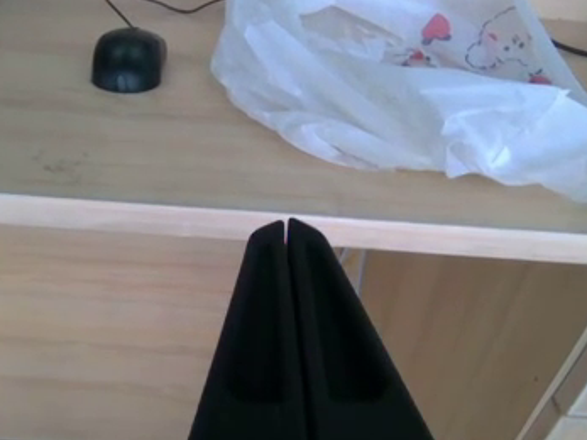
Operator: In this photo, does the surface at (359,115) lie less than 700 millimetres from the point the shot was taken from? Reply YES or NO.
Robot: YES
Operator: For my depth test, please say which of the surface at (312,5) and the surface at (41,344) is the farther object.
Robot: the surface at (41,344)
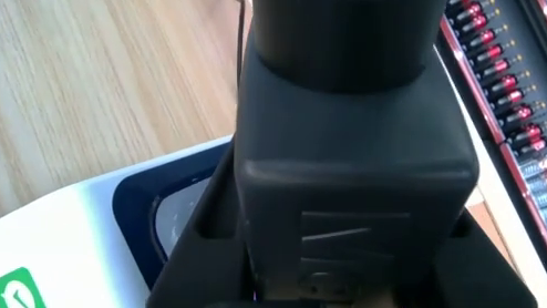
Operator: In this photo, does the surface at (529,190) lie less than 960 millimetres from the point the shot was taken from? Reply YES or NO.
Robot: NO
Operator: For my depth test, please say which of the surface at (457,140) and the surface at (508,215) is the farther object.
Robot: the surface at (508,215)
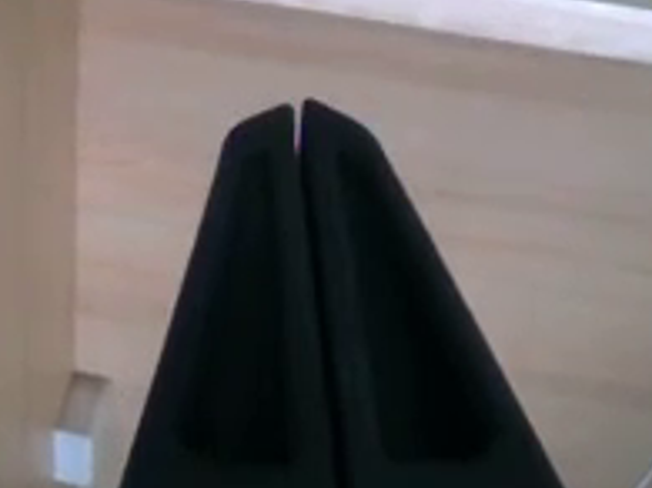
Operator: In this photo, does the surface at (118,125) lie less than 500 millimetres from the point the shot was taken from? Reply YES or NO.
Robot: NO
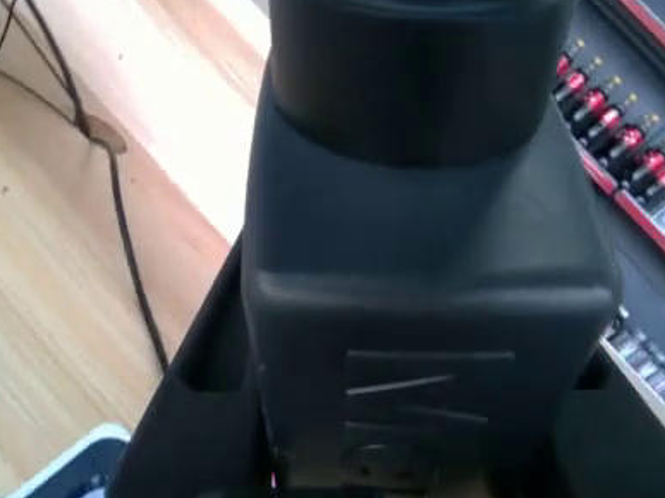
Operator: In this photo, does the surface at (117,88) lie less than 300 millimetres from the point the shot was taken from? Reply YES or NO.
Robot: NO
